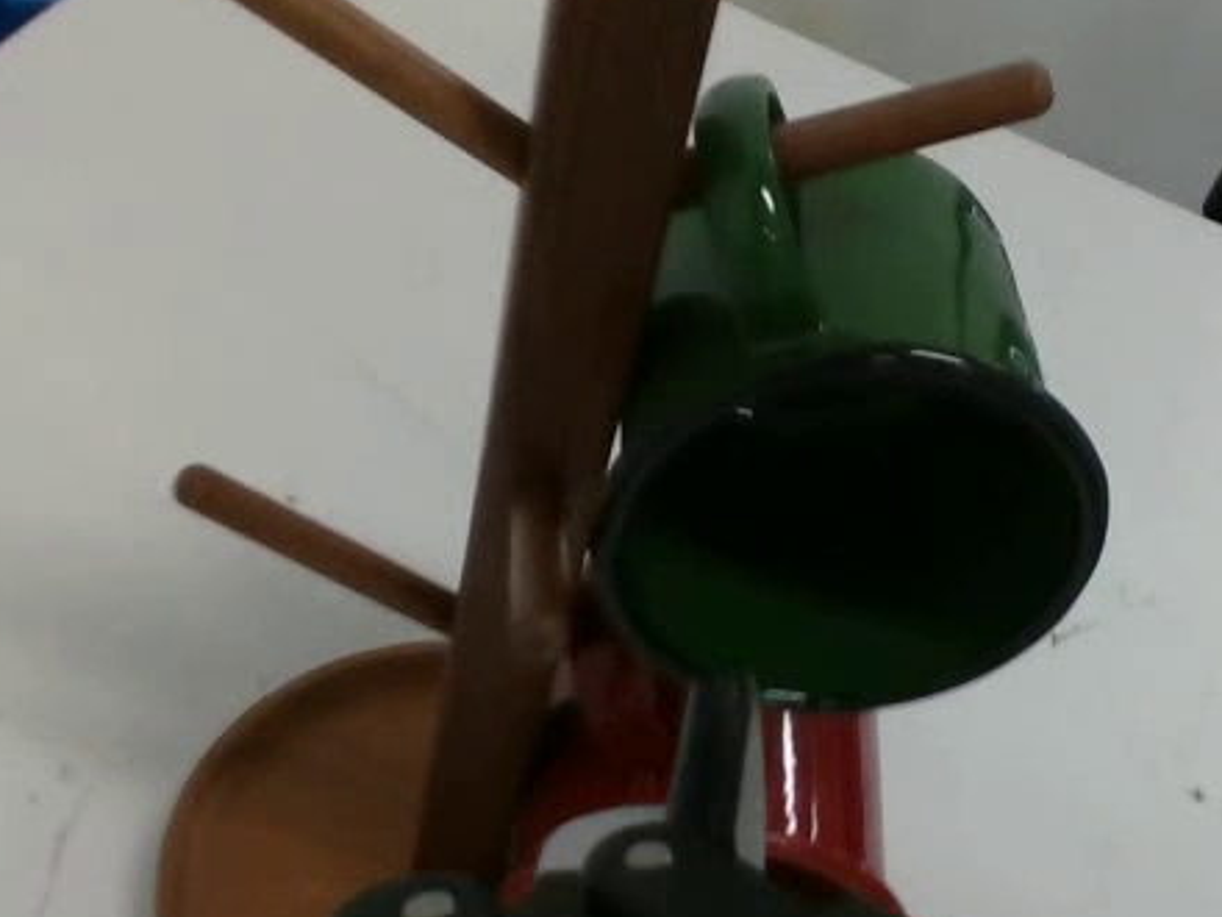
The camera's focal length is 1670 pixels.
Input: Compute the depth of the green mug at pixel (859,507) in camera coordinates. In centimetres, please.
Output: That's 33.9cm.
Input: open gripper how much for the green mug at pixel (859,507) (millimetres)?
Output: 81mm or so.
